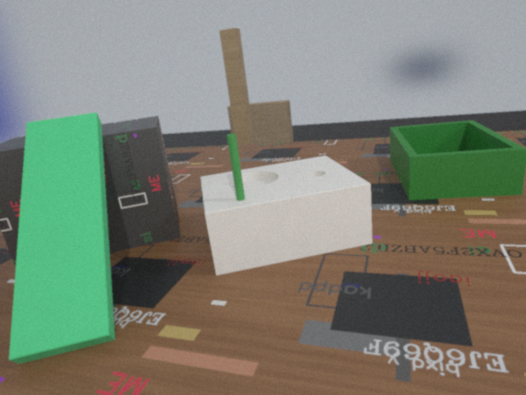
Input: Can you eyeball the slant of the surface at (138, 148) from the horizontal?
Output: Around 90°
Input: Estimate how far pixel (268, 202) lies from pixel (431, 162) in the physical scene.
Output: Around 154 mm
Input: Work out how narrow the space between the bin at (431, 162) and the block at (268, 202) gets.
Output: Around 62 mm
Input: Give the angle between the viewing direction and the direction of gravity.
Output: Around 70°
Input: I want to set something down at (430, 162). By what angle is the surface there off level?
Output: Around 90°
